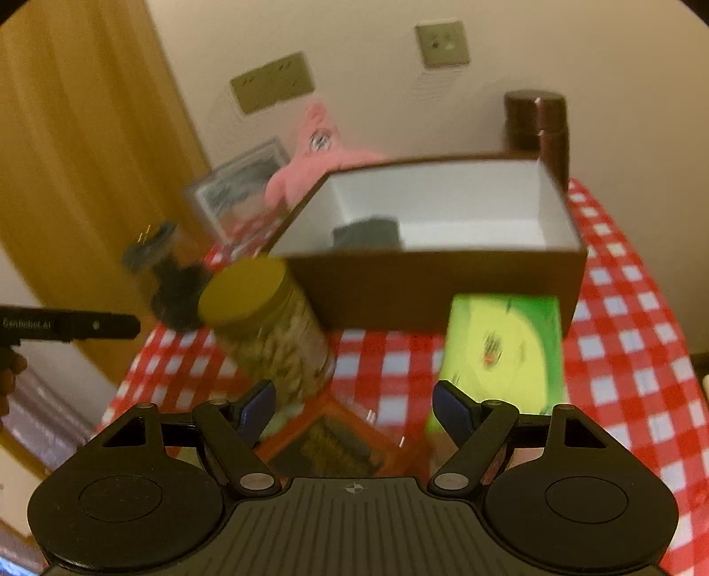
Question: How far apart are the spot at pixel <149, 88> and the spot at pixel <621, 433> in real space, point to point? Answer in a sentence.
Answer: The spot at pixel <621, 433> lies at a distance from the spot at pixel <149, 88> of about 91.2 centimetres.

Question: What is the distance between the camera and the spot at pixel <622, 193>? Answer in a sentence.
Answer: The z-distance from the camera to the spot at pixel <622, 193> is 51.1 centimetres.

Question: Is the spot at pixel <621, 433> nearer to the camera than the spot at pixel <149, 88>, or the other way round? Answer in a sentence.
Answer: Between the spot at pixel <149, 88> and the spot at pixel <621, 433>, the one that comes first in depth is the spot at pixel <621, 433>.

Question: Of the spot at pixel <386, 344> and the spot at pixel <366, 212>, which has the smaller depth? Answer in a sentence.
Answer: Between the spot at pixel <366, 212> and the spot at pixel <386, 344>, the nearer to the camera turns out to be the spot at pixel <386, 344>.

